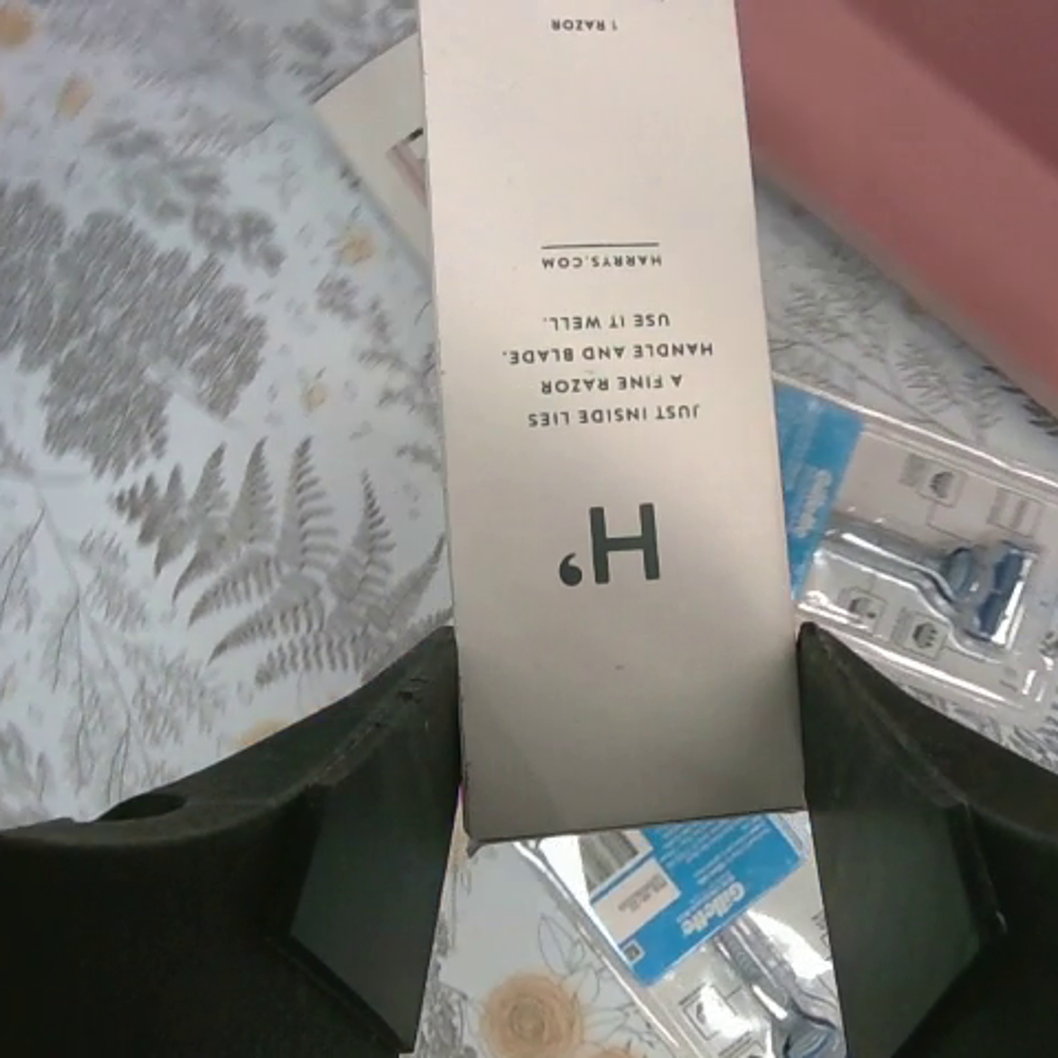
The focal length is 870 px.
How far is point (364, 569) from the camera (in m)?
0.364
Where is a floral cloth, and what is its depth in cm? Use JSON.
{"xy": [190, 468], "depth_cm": 36.7}
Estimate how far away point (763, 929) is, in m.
0.352
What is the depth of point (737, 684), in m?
0.140
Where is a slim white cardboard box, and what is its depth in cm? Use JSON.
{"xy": [622, 596], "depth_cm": 14.1}
